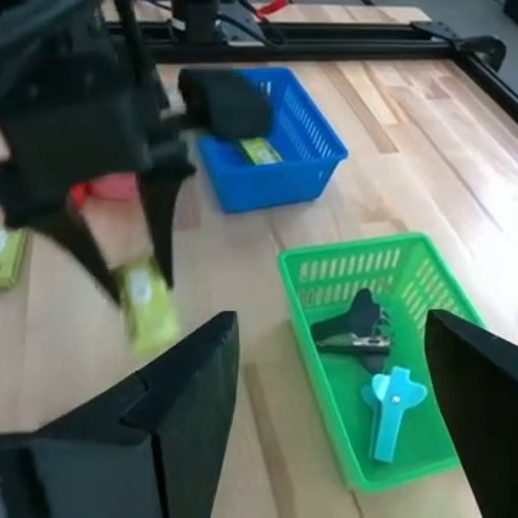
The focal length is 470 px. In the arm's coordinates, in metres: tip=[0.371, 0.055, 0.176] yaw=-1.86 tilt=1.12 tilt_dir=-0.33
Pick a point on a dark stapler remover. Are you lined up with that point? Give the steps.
Dark stapler remover: at (357, 331)
Where the gripper would land if lowered vertically: below the picture
Error right in the picture ≈ 0.037 m
Error up in the picture ≈ 0.108 m
Picture right, in the arm's axes = (cos(yaw), sin(yaw)) = (cos(-1.86), sin(-1.86)) = (-0.285, -0.958)
Picture up, in the arm's axes = (-sin(yaw), cos(yaw)) = (0.958, -0.285)
Move = error right × picture right + error up × picture up = 0.037 × (-0.285, -0.958) + 0.108 × (0.958, -0.285) = (0.093, -0.066) m
New position = tip + move = (0.371, 0.055) + (0.093, -0.066) = (0.464, -0.011) m
Length of the move = √(0.093² + (-0.066)²) = 0.114 m
Lined up (within 0.02 m)? 0.114 ≥ 0.02, so no
